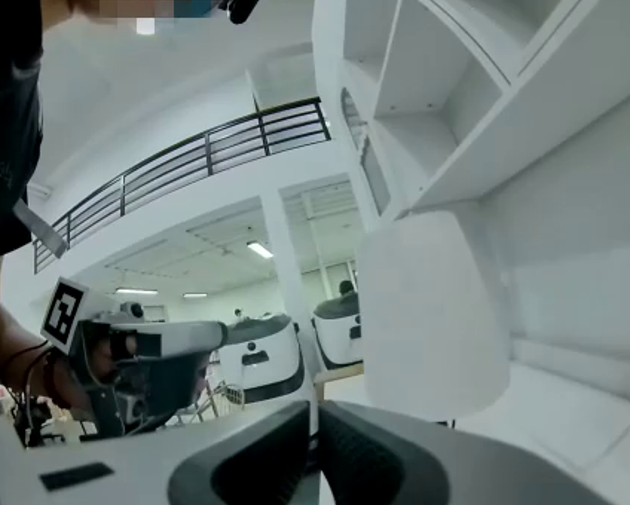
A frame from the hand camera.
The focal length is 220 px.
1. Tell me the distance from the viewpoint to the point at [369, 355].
0.197m
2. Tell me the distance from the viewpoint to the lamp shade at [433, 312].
0.167m
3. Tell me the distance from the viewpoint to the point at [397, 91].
0.555m
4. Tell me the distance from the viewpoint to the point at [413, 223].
0.187m
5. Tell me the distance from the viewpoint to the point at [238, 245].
3.871m
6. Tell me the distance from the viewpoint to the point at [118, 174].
3.005m
